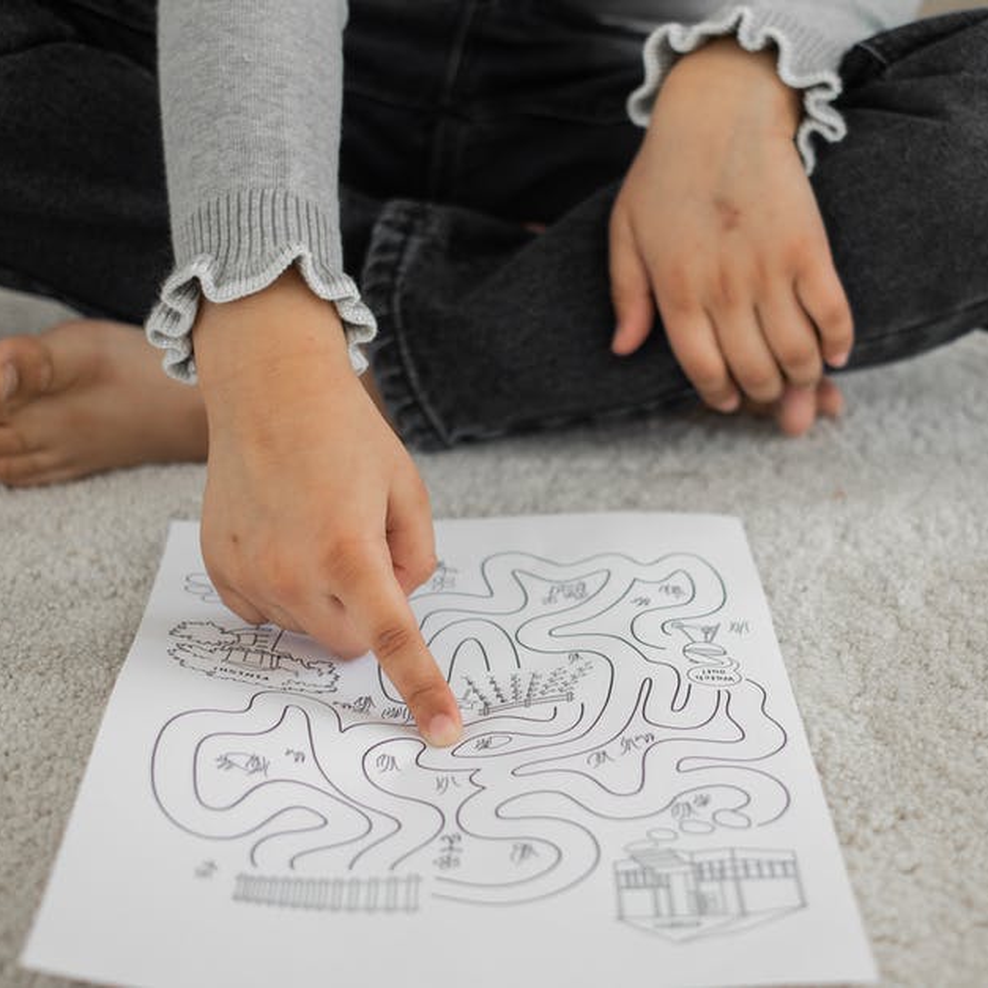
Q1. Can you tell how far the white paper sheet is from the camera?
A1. approximately 20.9 inches

